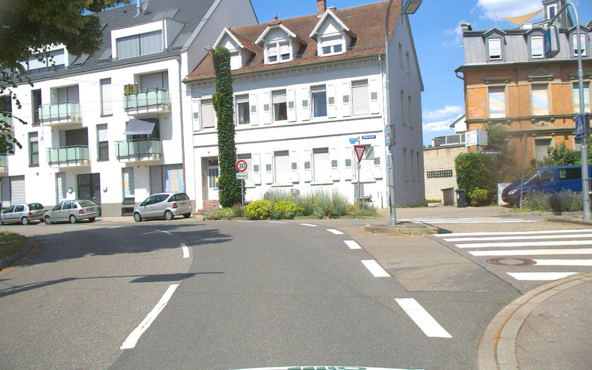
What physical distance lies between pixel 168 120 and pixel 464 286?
2955 centimetres

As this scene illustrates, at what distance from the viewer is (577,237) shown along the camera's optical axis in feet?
35.7

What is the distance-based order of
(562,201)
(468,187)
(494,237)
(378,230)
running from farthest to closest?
1. (468,187)
2. (562,201)
3. (378,230)
4. (494,237)

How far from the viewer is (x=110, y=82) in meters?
35.8

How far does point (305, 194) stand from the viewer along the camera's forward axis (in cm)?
2489

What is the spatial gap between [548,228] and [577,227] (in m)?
0.69

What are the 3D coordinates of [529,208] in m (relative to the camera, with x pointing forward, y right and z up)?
(19.78, 9.10, -0.99)

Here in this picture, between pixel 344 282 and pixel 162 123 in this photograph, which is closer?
pixel 344 282

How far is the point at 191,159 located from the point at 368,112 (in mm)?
12134

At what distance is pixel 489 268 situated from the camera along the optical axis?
7.97m

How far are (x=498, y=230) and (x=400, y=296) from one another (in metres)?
7.15

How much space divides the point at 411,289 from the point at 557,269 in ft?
8.61

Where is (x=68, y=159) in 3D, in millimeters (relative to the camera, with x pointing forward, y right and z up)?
(35852, -16709, 1519)

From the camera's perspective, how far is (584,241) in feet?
33.8

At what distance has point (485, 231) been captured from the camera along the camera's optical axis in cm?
1274

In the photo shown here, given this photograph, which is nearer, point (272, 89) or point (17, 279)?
point (17, 279)

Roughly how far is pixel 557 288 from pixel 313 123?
78.4ft

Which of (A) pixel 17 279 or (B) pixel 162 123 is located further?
(B) pixel 162 123

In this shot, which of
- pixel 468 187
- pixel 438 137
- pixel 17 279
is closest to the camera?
pixel 17 279

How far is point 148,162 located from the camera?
3433cm

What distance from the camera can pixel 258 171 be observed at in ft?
103

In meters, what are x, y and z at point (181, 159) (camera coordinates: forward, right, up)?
(33.32, -7.98, 1.44)

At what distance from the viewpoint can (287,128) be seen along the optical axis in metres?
30.6
